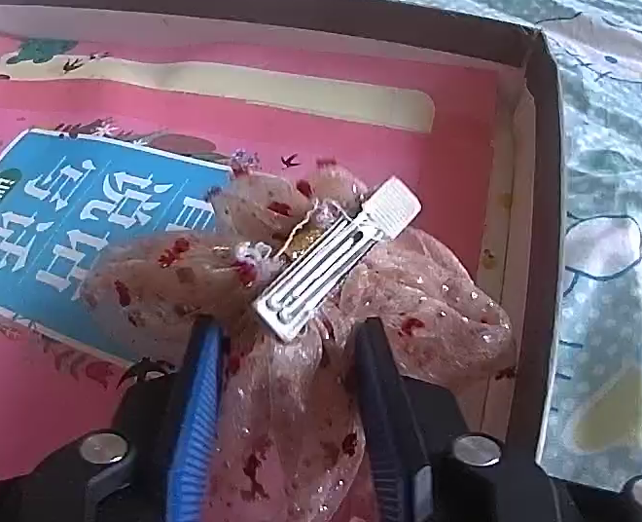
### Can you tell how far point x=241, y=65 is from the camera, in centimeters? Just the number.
25.1

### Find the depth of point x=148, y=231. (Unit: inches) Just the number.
7.5

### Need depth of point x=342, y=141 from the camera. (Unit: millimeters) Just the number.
222

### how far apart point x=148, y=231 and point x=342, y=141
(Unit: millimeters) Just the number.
80

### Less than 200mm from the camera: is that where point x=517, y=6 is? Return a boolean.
false

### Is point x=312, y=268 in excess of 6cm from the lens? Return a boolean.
true

